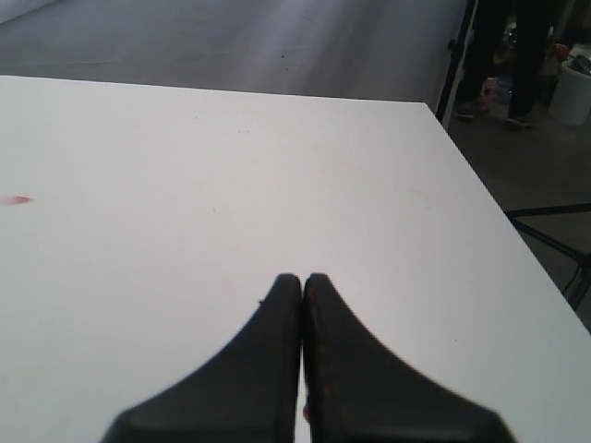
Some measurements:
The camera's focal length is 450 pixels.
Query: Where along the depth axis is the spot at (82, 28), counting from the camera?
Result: It's 1074 millimeters away.
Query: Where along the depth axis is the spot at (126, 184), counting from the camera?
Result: It's 464 millimeters away.
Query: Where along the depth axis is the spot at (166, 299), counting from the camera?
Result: It's 348 millimeters away.
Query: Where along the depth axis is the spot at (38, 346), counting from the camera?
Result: It's 304 millimeters away.
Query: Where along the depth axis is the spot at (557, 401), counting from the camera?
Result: It's 310 millimeters away.
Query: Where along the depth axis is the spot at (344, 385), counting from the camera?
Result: It's 66 millimeters away.
